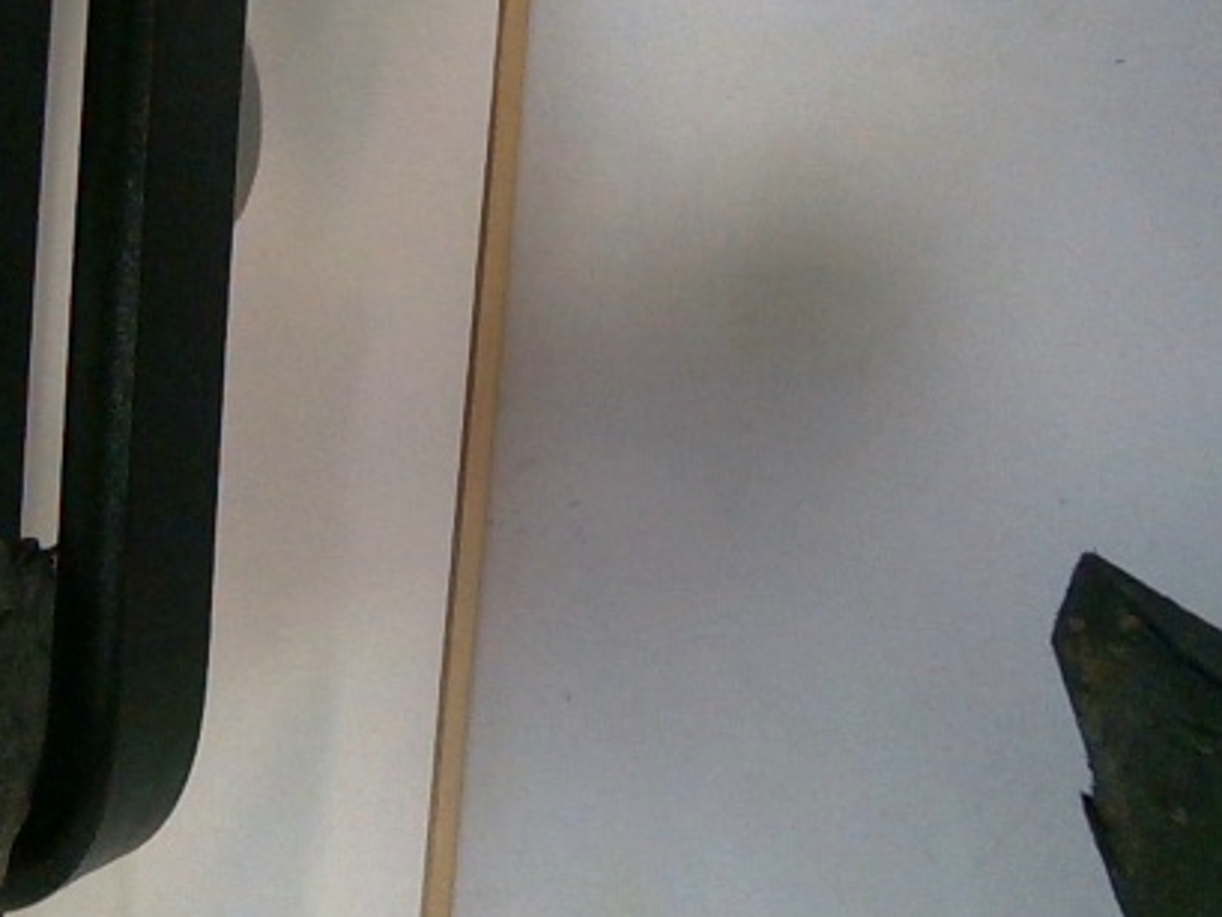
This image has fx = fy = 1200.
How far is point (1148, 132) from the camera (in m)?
0.20
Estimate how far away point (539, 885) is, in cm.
24.4
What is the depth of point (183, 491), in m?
0.10
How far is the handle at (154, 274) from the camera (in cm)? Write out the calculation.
True size ≈ 1.2 cm
Opposite edges: (78, 267), (227, 281)
Size in pixels = √((227 - 78)² + (281 - 267)²) = 150 px
Depth = focal length × true size / size in pixels = 1200 × 1.2 / 150 = 9.6 cm
